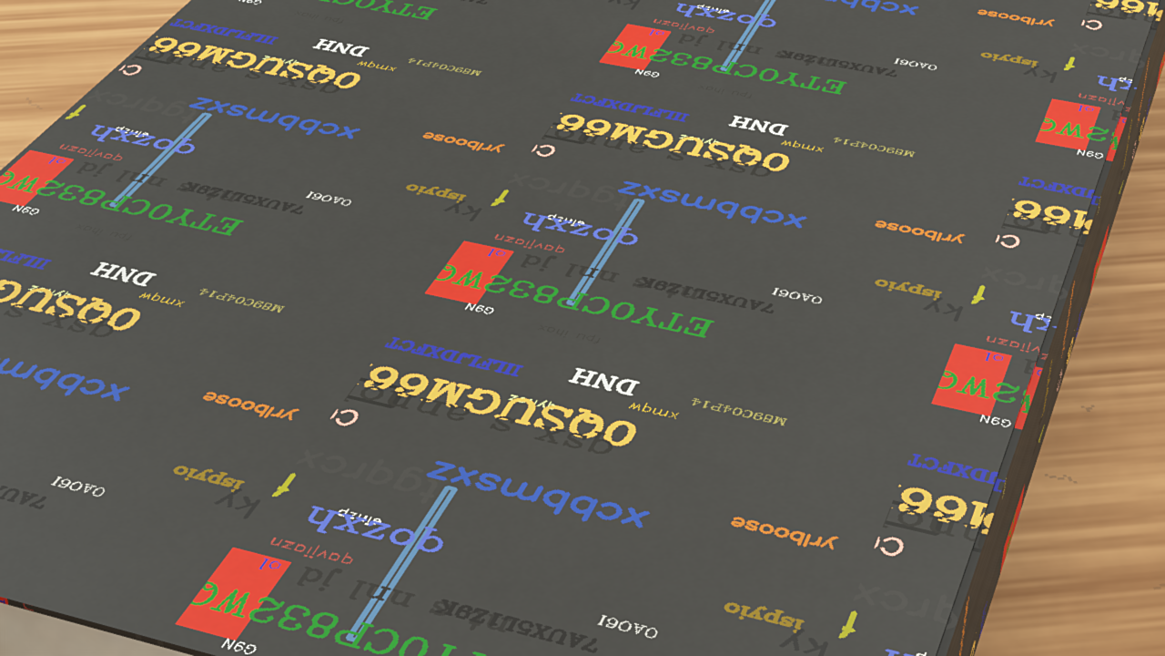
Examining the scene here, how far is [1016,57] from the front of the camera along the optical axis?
37.3 cm

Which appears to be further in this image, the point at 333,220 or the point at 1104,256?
the point at 1104,256

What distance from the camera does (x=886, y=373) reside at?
0.300 meters

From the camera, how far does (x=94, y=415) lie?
0.956 feet

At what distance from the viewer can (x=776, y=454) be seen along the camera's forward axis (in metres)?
0.286

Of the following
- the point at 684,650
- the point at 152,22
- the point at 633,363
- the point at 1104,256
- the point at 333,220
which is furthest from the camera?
the point at 152,22

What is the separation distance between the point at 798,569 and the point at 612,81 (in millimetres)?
121

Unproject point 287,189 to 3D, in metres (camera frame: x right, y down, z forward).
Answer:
(-0.044, -0.021, 0.337)

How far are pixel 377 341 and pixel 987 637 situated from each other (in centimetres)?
9.1

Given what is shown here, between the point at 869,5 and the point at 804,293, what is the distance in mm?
90

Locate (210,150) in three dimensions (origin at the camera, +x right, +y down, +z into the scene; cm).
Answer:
(-5.7, -2.7, 34.6)

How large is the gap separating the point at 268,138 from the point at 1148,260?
145mm

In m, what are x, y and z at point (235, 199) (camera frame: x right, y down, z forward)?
(-0.052, -0.019, 0.335)

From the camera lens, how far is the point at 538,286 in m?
0.317

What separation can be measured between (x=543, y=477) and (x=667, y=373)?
0.028 meters

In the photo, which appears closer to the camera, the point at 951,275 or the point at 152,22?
the point at 951,275

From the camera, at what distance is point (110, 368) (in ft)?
0.984

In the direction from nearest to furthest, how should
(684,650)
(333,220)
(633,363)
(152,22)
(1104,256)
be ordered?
1. (684,650)
2. (633,363)
3. (333,220)
4. (1104,256)
5. (152,22)

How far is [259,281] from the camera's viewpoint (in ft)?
1.040

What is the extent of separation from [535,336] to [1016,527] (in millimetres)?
73

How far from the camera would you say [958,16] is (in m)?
0.385

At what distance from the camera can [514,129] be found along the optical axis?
0.352m
